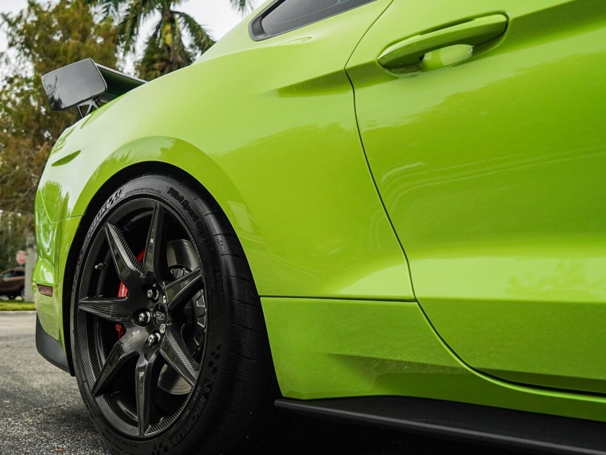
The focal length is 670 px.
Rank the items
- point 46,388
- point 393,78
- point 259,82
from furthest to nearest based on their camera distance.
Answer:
point 46,388 → point 259,82 → point 393,78

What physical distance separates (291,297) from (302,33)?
68cm

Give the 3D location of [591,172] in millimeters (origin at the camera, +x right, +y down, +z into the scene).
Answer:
(490, -93, 1118)

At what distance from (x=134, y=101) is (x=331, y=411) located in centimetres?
115

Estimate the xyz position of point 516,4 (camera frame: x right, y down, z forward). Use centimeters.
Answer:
(40, -42, 124)

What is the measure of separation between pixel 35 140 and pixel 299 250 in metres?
18.0

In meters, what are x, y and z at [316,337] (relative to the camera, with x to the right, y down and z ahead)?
(0.03, 0.25, 1.51)

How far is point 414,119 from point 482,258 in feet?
1.03

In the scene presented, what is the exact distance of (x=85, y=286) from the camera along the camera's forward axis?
2.03 m

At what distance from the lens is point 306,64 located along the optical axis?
1594 millimetres

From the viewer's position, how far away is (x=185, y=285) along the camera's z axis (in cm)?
173

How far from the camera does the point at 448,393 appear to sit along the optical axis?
4.34 feet

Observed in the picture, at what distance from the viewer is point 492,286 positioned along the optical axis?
1221 mm

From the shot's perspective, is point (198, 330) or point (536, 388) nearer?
point (536, 388)

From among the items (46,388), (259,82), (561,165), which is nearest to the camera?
(561,165)

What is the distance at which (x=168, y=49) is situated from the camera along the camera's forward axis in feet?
58.6

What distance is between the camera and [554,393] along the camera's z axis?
1174 millimetres

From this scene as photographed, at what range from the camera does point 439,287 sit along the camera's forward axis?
1.29 m

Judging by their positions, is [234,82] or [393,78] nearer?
[393,78]

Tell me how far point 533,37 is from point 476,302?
1.64 feet

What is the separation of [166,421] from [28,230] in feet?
62.8

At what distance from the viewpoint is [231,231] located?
5.55 ft

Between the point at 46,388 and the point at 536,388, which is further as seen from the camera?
the point at 46,388
